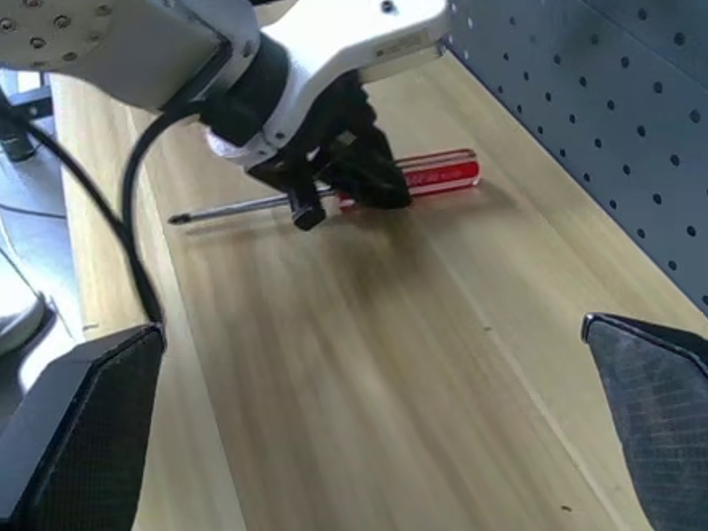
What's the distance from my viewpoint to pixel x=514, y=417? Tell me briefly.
Depth: 0.292 m.
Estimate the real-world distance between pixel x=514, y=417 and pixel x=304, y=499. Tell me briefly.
Best guess: 0.101 m.
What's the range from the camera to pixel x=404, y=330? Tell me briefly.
Pixel x=404, y=330 sits about 0.328 m away.
